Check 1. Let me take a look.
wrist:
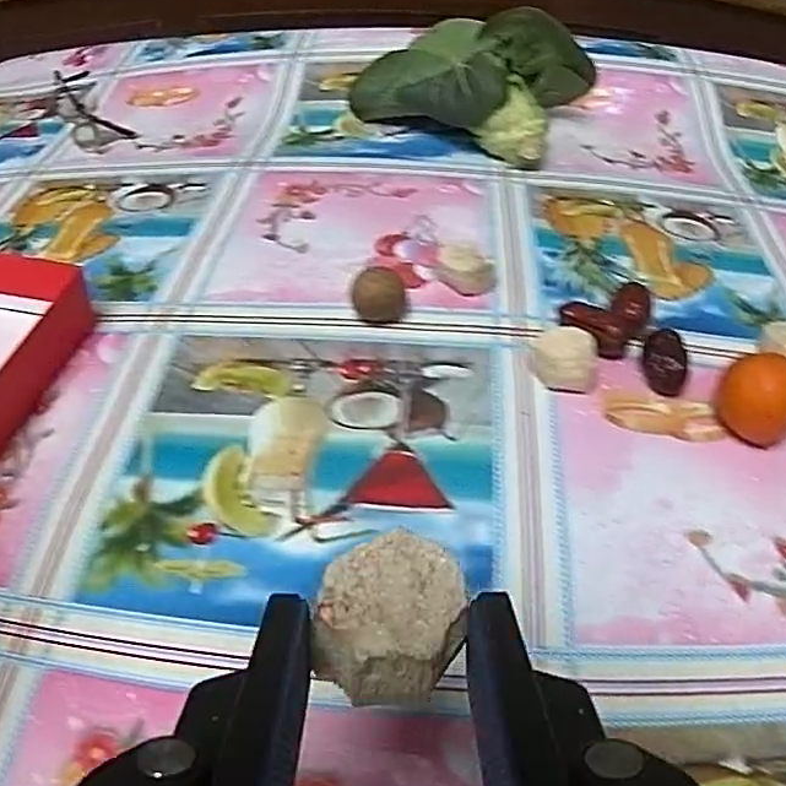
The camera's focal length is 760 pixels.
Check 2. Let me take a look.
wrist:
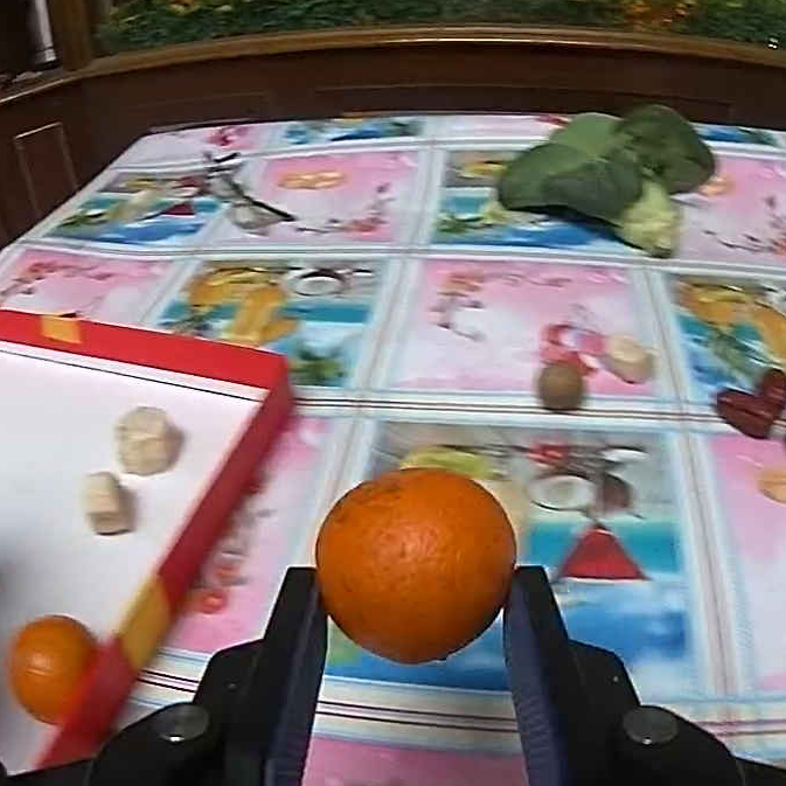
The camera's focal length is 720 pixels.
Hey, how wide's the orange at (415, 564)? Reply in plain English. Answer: Around 3.3cm across.
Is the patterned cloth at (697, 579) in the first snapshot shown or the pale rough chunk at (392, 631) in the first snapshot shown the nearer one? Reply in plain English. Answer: That would be the pale rough chunk.
